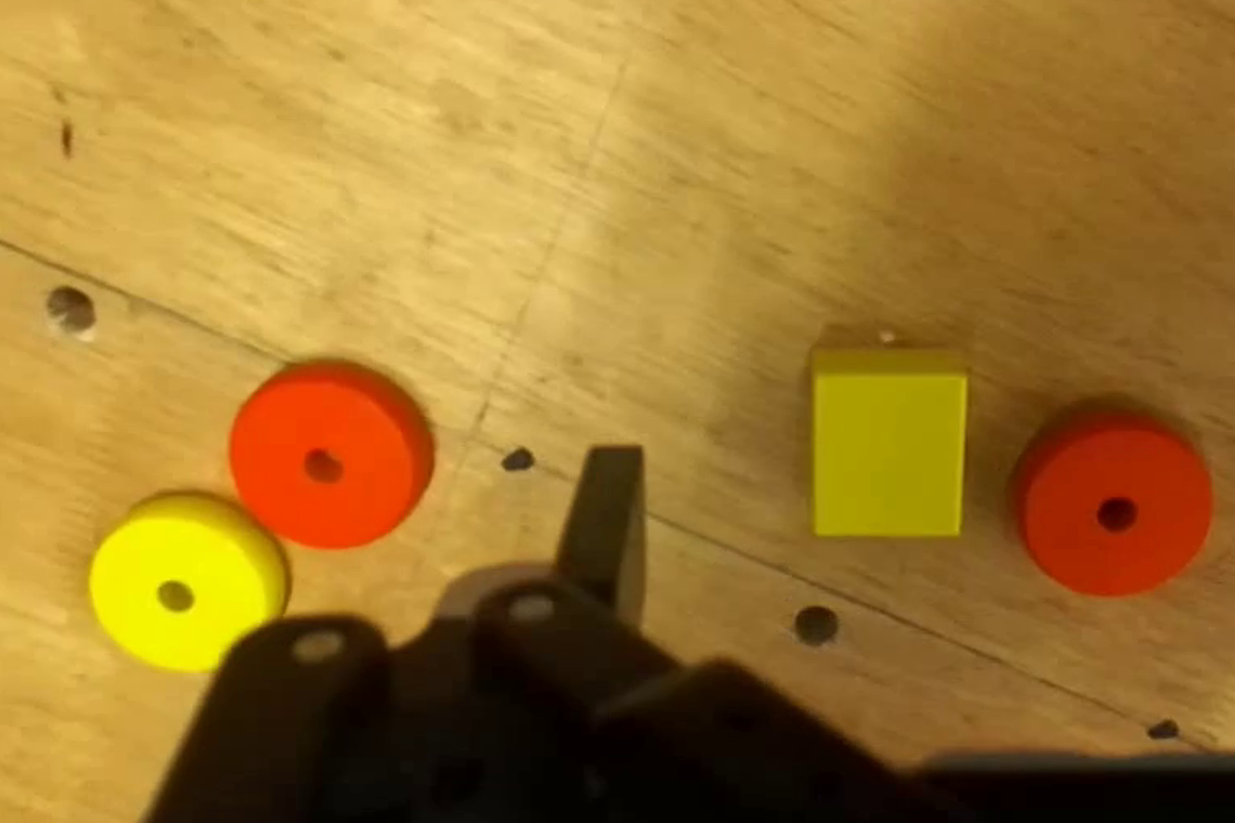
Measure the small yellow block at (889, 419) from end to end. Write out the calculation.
Physical span ≈ 3.5 cm
Endpoints: (889, 347), (889, 536)
Span in pixels = 536 - 347 = 189 px
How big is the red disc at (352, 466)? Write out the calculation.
Physical span ≈ 3.7 cm
Endpoints: (239, 410), (417, 499)
Span in pixels = √((417 - 239)² + (499 - 410)²) = 199 px
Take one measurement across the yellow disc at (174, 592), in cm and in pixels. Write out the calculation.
Physical span ≈ 3.8 cm
Endpoints: (121, 646), (249, 518)
Span in pixels = √((249 - 121)² + (646 - 518)²) = 181 px
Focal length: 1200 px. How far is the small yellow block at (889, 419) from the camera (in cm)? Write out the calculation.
Depth = focal length · physical span / span in pixels = 1200 · 3.5 / 189 = 22.2 cm
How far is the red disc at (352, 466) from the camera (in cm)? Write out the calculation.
Depth = focal length · physical span / span in pixels = 1200 · 3.7 / 199 = 22.3 cm
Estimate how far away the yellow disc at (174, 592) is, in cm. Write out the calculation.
Depth = focal length · physical span / span in pixels = 1200 · 3.8 / 181 = 25.2 cm
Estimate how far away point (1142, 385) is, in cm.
22.7
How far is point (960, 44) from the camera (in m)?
0.21
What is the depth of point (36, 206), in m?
0.22
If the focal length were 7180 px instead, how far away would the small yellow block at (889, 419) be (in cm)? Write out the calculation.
Depth = focal length · physical span / span in pixels = 7180 · 3.5 / 189 = 133.0 cm
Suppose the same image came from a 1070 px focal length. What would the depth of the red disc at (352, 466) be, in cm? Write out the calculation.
Depth = focal length · physical span / span in pixels = 1070 · 3.7 / 199 = 19.9 cm
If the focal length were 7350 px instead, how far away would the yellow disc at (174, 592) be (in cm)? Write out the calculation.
Depth = focal length · physical span / span in pixels = 7350 · 3.8 / 181 = 154.3 cm
